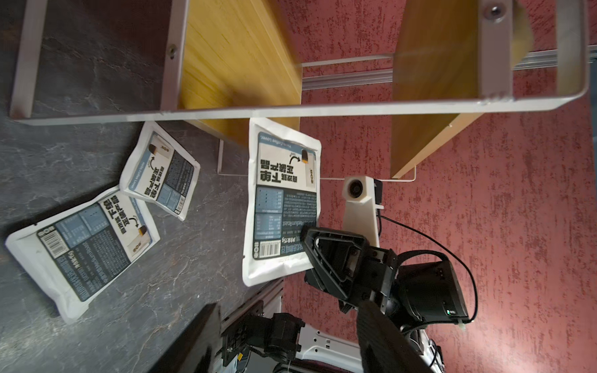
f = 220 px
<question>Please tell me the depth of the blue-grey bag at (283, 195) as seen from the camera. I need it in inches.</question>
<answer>It's about 8.0 in away.</answer>
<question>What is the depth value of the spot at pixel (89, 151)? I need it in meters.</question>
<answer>0.230 m from the camera.</answer>
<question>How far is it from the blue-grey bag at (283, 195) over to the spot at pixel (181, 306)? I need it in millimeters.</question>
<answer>They're about 300 mm apart.</answer>
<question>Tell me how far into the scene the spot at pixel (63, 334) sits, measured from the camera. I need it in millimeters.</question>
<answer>Close to 213 mm.</answer>
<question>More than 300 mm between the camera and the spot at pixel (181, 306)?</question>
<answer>yes</answer>
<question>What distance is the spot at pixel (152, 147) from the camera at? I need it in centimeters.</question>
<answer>Around 28.8 cm.</answer>
